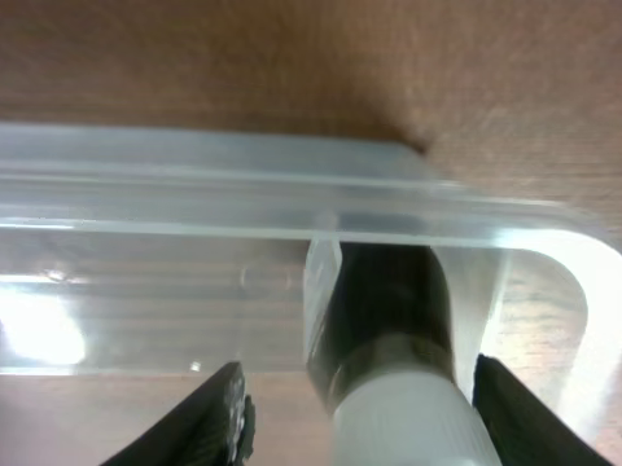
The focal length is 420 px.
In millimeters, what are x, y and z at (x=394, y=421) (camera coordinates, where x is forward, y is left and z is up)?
(72, -15, -33)

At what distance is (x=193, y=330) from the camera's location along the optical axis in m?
0.194

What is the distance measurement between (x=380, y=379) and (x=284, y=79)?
0.109m

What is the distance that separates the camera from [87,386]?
0.209m

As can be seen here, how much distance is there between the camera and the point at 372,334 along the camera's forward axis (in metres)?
0.092

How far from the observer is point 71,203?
0.170 metres

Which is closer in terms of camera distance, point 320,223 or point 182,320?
point 320,223

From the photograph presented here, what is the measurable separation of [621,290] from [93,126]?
0.754 ft

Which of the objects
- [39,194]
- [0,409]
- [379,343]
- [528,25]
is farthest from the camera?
[0,409]

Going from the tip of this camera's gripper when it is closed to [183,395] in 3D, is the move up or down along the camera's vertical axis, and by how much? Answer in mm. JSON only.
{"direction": "down", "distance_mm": 45}

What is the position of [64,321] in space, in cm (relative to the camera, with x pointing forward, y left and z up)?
(19.3, 10.8, -3.9)

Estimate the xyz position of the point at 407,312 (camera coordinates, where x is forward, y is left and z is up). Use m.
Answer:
(0.096, -0.022, -0.018)

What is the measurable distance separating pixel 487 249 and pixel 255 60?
11.8cm

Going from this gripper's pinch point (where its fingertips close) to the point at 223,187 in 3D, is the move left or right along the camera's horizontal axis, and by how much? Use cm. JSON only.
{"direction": "left", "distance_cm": 4.1}

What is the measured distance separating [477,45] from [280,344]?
0.148 m

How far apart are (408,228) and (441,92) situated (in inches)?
2.06

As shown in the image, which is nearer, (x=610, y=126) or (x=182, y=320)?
(x=610, y=126)

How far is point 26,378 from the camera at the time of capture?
20.8 cm

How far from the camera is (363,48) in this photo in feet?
0.470

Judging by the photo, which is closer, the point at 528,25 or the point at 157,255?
the point at 528,25

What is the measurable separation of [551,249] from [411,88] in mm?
92

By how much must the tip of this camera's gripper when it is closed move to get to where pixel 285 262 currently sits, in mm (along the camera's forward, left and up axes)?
(84, 17, 22)

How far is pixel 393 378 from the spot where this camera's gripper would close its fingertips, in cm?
1.8

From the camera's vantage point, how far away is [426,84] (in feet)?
0.484

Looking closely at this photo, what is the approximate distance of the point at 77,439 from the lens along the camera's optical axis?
0.733 ft

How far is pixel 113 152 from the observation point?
16.0cm

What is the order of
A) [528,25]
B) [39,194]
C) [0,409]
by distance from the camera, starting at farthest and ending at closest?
[0,409] → [39,194] → [528,25]
